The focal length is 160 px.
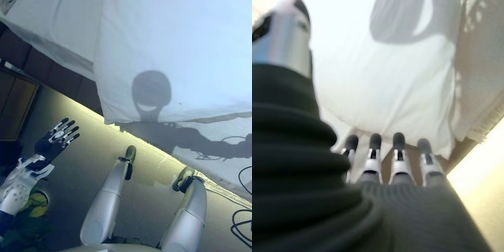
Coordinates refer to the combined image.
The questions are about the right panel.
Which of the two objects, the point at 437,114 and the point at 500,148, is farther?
the point at 500,148

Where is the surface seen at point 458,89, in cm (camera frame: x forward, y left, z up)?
(33.6, -17.2, 7.8)

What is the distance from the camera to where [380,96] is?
36.4 centimetres

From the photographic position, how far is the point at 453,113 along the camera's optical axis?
1.127 ft

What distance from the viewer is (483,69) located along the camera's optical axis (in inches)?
13.51

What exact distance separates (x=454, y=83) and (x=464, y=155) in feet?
0.786

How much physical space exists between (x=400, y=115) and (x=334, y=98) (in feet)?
0.690

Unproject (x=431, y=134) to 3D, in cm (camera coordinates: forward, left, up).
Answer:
(34.2, -11.7, -1.9)

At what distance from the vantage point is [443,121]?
334 millimetres

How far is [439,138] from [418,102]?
0.310 feet

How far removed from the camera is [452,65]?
0.305 metres

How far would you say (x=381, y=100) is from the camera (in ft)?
1.194

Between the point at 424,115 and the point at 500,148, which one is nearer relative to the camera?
the point at 424,115

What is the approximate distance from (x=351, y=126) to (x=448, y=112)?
0.845 feet

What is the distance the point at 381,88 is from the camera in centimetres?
35.8

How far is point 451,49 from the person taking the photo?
299mm
